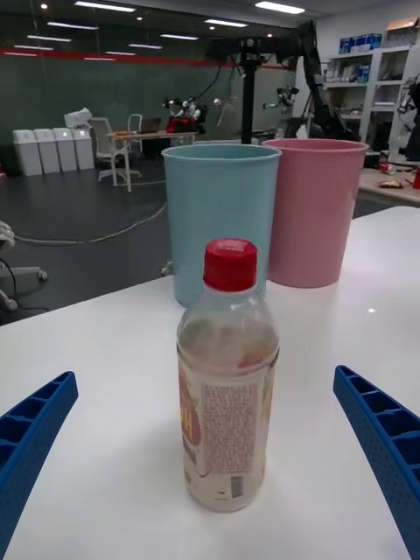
I'd like to know the distance between pixel (x=322, y=438) and pixel (x=269, y=444). Report lengths in m. Tell me briefly.
Taking depth into account, pixel (x=322, y=438) and pixel (x=269, y=444) are 0.05 m apart.
For this image, determine the depth of the bottle seen at (x=227, y=385). Report lengths in m. Tell me briefly.
Relative to the camera, the bottle seen at (x=227, y=385) sits at a depth of 0.20 m.
What is the distance between the camera and pixel (x=377, y=51)? Report lengths in m. Tell me briefly.
The camera sees pixel (x=377, y=51) at a depth of 6.16 m.
Determine whether pixel (x=220, y=306) or pixel (x=269, y=444) is closer to the camera. Tell me briefly.
Of pixel (x=269, y=444) and pixel (x=220, y=306), the one nearer the lens is pixel (x=220, y=306).
How far off is the bottle seen at (x=227, y=385) from pixel (x=47, y=78)? Report lengths in m. Tell me briefly.
Pixel (x=47, y=78) and the bottle seen at (x=227, y=385) sit about 7.24 m from each other.
In this picture, how far from the camera is pixel (x=322, y=438)? Report lengths in m. Tell me briefly.
The estimated depth of pixel (x=322, y=438) from the camera is 0.31 m.
